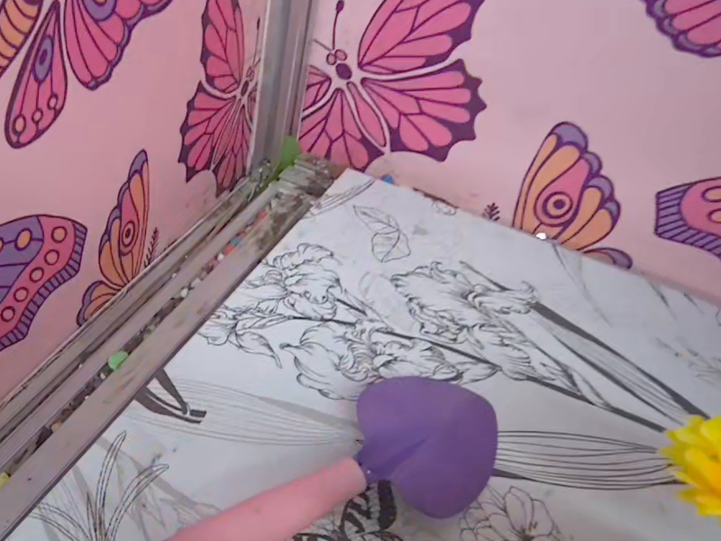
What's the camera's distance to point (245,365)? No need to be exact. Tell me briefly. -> It's roughly 37 cm from the lens.
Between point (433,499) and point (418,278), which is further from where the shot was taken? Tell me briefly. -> Farther: point (418,278)
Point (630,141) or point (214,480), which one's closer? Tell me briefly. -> Should be point (214,480).
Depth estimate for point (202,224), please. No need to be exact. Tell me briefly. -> Point (202,224) sits about 52 cm away.
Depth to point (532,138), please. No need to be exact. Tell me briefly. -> The camera is 53 cm from point (532,138).
